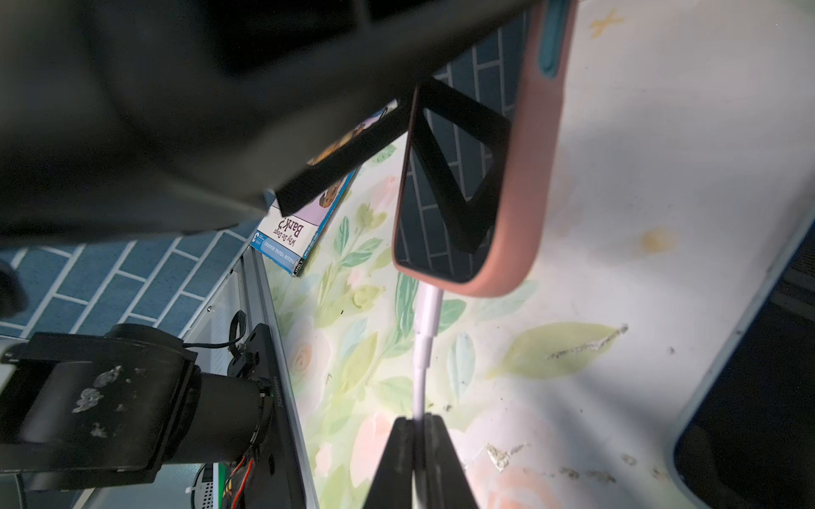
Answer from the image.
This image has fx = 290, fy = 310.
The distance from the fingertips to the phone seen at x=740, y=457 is 10.6 centimetres.
